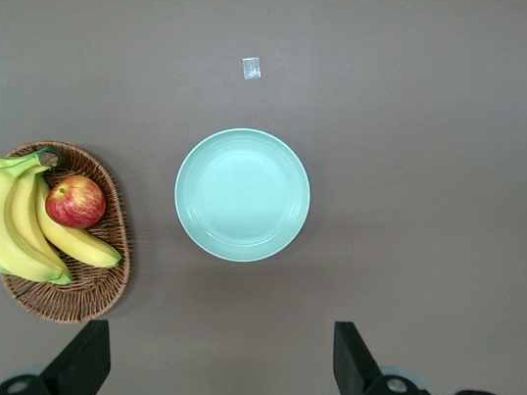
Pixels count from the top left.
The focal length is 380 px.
How wide does the plate located at <242, 183> measure?
(A) 60.9 cm
(B) 41.9 cm
(C) 19.8 cm
(D) 28.8 cm
-> C
Depth reading at the plate located at <242, 183>?
(A) 207.6 cm
(B) 57.2 cm
(C) 395.4 cm
(D) 109.0 cm
-> B
Distance between the basket located at <94, 289> and the plate located at <242, 183> please
(A) 13.6 cm
(B) 28.6 cm
(C) 3.0 cm
(D) 6.4 cm
-> B
